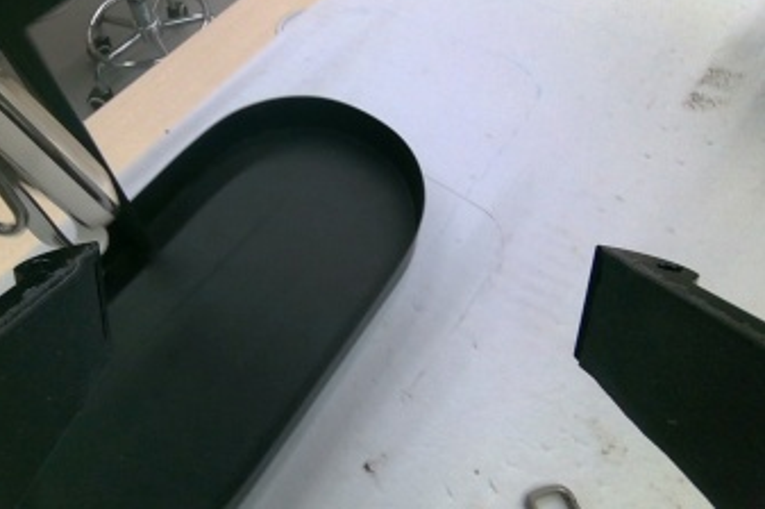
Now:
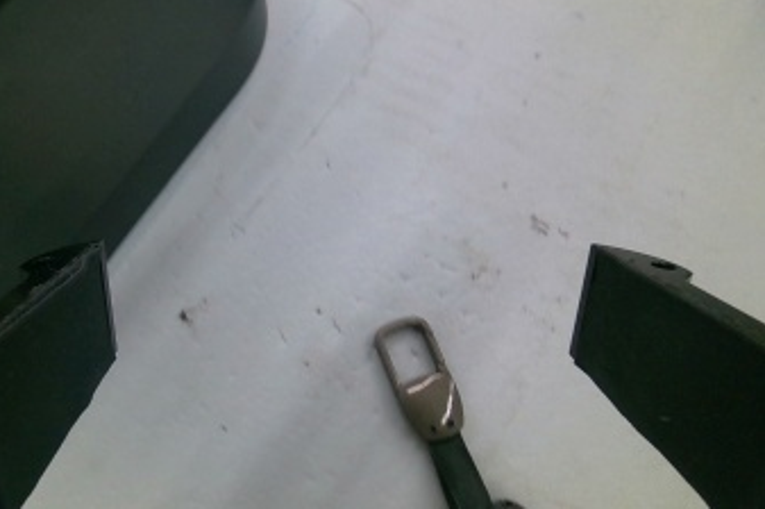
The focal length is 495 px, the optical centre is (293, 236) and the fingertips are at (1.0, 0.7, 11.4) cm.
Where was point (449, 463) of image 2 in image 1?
out of view
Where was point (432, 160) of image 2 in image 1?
[559, 347]
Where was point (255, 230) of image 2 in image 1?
[420, 397]
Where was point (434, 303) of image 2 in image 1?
[573, 473]
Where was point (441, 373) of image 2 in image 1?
out of view
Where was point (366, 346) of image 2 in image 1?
[519, 505]
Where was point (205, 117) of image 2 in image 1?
[378, 300]
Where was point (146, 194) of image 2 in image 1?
[337, 363]
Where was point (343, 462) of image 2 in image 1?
out of view
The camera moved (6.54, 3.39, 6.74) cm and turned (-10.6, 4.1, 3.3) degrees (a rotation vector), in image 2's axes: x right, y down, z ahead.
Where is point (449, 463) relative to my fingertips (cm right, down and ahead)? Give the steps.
Same point in image 1: out of view, so can't triangulate
Estimated depth ~ 16.1 cm
Right of the camera = (x - centre x) * depth / focal length = (449 - 293) * 16.1 / 495 = 5.1 cm
Down from the camera = (y - centre y) * depth / focal length = (463 - 236) * 16.1 / 495 = 7.4 cm
Offset = (right, down, depth) - fingertips = (5.1, 7.4, 16.1) - (1.0, 0.7, 11.4) = (4.1, 6.7, 4.7) cm
Is that point where the fingertips would close? no
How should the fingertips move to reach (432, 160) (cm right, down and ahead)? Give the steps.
Same point in image 1: (559, 347)
Lens distortion: small
Corrected for the turn = (559, 347) rotated by (10.6, -4.1, -3.3) degrees = (513, 238)
Disparity in x = 513 - 432 = 81 px
Pixels from centre = 513 - 293 = 220 px
Depth = (focal length * move right - pixels from centre * move ahead) / disparity = (495 * 6.54 - 220 * 6.74) / 81 = (3237.3 - 1482.8) / 81 = 1754.5 / 81 = 21.7 cm
Right of the camera = (x - centre x) * depth / focal length = (432 - 293) * 21.7 / 495 = 6.1 cm
Down from the camera = (y - centre y) * depth / focal length = (160 - 236) * 21.7 / 495 = -3.3 cm
Offset = (right, down, depth) - fingertips = (6.1, -3.3, 21.7) - (1.0, 0.7, 11.4) = (5.1, -4.0, 10.3) cm
Is that point where the fingertips would close? no
